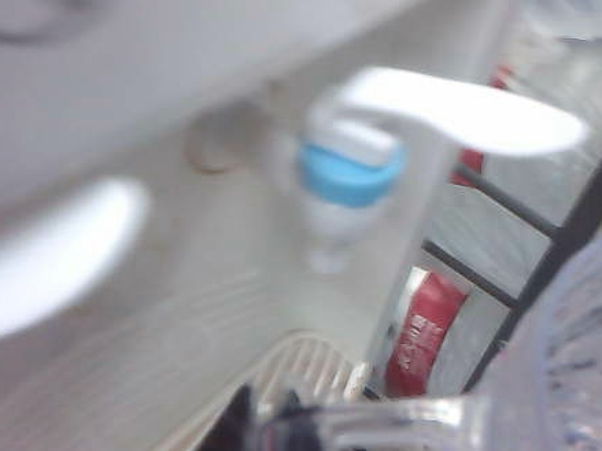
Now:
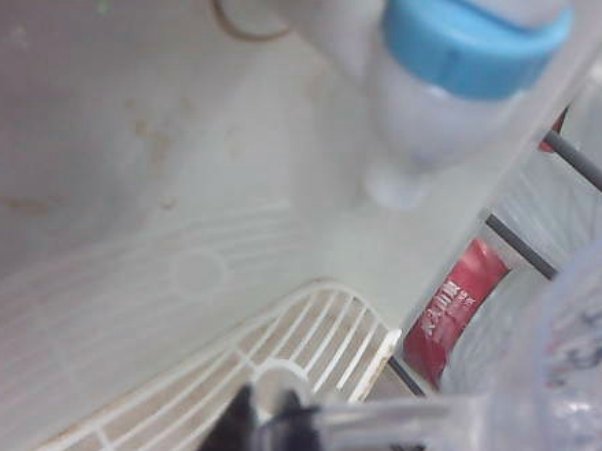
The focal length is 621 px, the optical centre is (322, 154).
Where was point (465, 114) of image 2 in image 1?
[352, 216]
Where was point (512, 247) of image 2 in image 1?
[461, 275]
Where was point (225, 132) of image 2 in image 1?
[204, 234]
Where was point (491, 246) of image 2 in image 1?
[446, 276]
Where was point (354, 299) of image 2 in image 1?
[323, 344]
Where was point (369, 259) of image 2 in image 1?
[329, 308]
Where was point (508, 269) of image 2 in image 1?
[464, 295]
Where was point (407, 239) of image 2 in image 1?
[356, 287]
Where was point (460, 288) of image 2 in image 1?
[426, 319]
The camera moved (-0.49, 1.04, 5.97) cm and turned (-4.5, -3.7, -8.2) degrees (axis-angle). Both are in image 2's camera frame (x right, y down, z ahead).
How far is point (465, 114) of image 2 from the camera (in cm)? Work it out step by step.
Same point in image 1: (352, 216)
Lens distortion: small
With the camera's turn undone = (352, 216) rotated by (4.5, 3.7, 8.2) degrees = (386, 174)
Disparity in x = 386 - 465 = -79 px
Pixels from centre = 386 - 322 = 64 px
Depth = (focal length · move right - pixels from centre · move ahead) / disparity = (621 · (-0.49) - 64 · 5.97) / (-79) = (-304.29 - 382.08) / (-79) = -686.37 / (-79) = 8.7 cm
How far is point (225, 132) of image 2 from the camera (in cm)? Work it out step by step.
Same point in image 1: (204, 234)
Lens distortion: small
With the camera's turn undone = (204, 234) rotated by (4.5, 3.7, 8.2) degrees = (239, 170)
Disparity in y = 170 - 132 = 38 px
Pixels from centre = 170 - 154 = 16 px
Depth = (focal length · move down - pixels from centre · move ahead) / disparity = (621 · 1.04 - 16 · 5.97) / 38 = (645.84 - 95.52) / 38 = 550.32 / 38 = 14.5 cm
